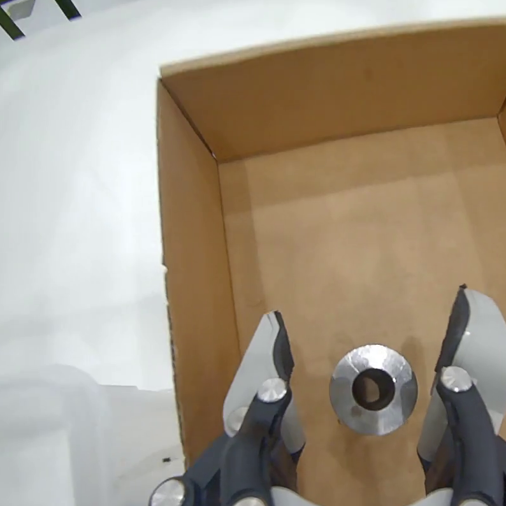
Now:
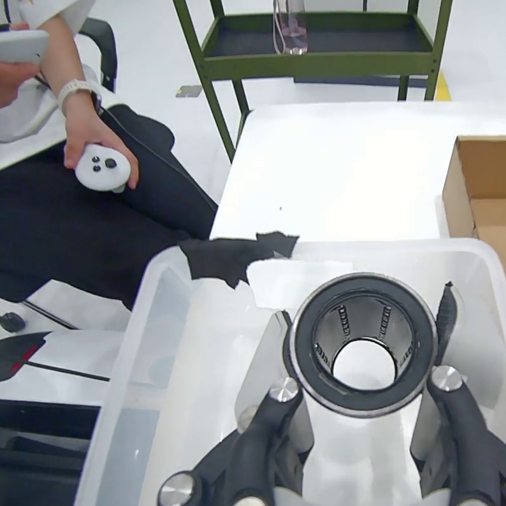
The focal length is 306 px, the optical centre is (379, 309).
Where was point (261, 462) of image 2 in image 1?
on the gripper
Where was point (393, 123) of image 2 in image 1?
[148, 33]
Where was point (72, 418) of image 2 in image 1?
out of view
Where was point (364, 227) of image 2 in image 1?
[96, 238]
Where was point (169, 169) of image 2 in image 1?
out of view
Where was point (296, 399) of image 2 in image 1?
on the gripper
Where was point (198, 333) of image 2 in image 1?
out of view
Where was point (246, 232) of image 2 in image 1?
out of view
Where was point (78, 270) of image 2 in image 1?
out of view
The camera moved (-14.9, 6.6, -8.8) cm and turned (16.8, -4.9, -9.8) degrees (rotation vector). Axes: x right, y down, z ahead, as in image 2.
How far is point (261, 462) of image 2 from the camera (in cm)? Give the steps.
Same point in image 1: it moves with the camera, so can't triangulate
Estimated depth ≈ 6.8 cm
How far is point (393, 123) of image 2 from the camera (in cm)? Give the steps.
Same point in image 1: (148, 33)
Lens distortion: too large to triangulate
Estimated depth ≈ 38.8 cm
